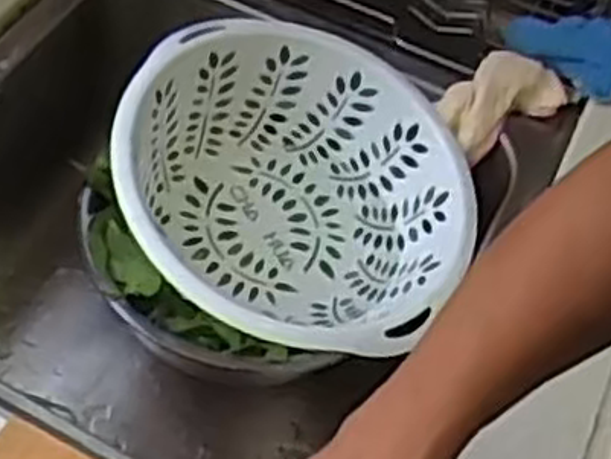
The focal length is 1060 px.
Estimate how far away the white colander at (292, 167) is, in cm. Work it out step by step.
Edges: (113, 186), (473, 186)
Physical size ≈ 28.3 cm
Size in the image = 473 − 113 = 360 px
Depth = focal length × physical size ÷ size in the image = 1060 × 28.3 ÷ 360 = 83.3 cm
